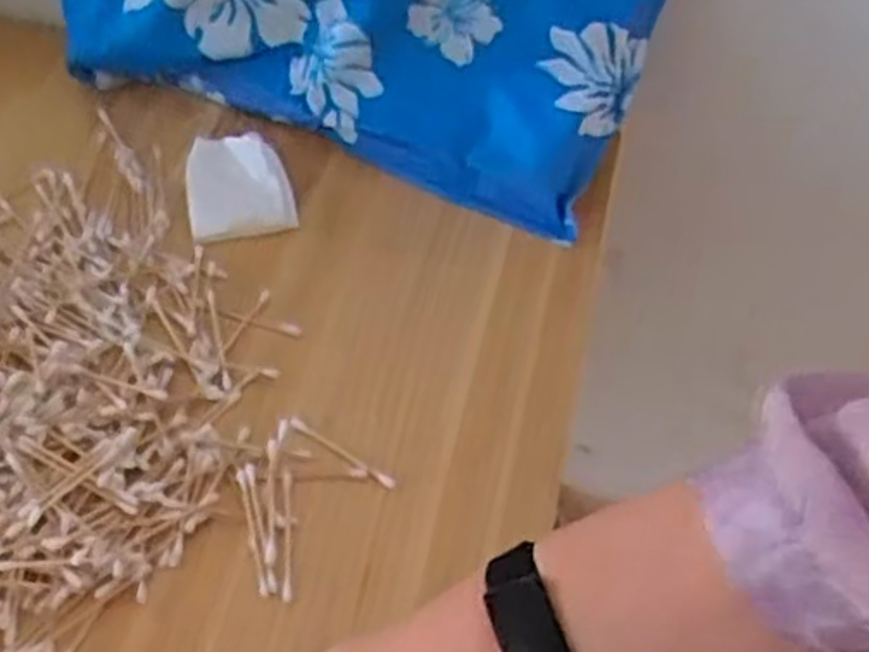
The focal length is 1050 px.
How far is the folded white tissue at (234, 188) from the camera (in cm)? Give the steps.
Opposite edges: (184, 187), (292, 187)
True size: about 6.7 cm
Size in the image = 292 - 184 = 108 px
Depth = focal length * true size / size in the image = 1050 * 6.7 / 108 = 65.1 cm
